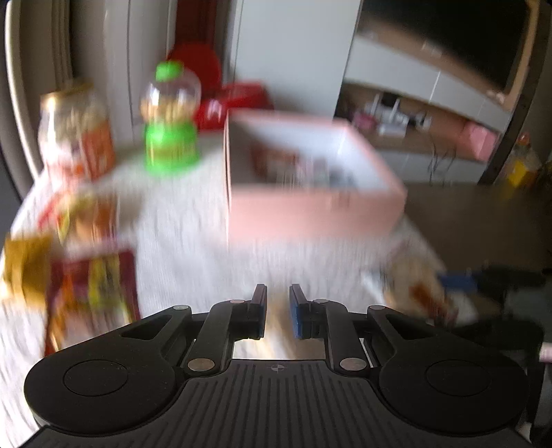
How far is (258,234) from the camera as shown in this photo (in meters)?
0.26

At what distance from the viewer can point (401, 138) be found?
1.38m

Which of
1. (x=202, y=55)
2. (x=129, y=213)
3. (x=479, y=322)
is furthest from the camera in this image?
(x=202, y=55)

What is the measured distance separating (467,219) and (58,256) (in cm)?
192.7

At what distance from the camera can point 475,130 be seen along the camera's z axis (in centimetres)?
151.0

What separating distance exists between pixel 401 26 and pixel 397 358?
143.8cm

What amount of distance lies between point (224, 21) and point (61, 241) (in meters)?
0.97

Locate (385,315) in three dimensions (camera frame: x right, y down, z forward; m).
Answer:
(0.039, 0.032, 0.084)

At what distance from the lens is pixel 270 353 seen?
185mm

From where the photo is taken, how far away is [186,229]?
0.27m

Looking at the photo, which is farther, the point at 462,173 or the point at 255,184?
the point at 462,173

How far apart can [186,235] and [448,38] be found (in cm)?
167.1

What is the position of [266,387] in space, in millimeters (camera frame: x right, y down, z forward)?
(-2, 39, 54)

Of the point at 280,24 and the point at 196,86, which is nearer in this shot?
the point at 196,86

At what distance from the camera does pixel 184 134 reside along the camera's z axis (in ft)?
1.05

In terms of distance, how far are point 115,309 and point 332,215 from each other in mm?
221

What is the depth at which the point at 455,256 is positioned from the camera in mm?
1127

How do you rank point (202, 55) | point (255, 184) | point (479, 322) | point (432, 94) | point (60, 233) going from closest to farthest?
point (479, 322) → point (60, 233) → point (255, 184) → point (202, 55) → point (432, 94)

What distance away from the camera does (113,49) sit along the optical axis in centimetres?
45.4

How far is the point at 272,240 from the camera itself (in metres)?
0.27

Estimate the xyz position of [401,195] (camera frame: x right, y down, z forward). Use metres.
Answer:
(0.136, -0.035, 0.256)

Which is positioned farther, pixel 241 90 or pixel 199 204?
pixel 241 90

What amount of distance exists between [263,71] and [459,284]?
892mm
